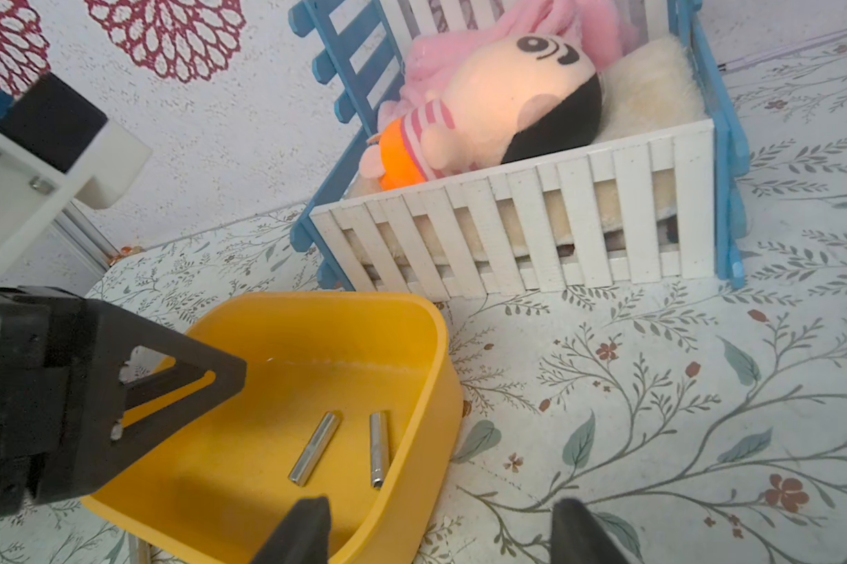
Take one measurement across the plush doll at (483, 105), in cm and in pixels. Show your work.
True size ≈ 16.1 cm
Endpoints: (382, 129), (598, 79)
Apparent size = √((598 - 382)² + (129 - 79)²) = 222 px
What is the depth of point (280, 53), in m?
0.58
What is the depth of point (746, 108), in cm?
41.0
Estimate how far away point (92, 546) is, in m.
0.34
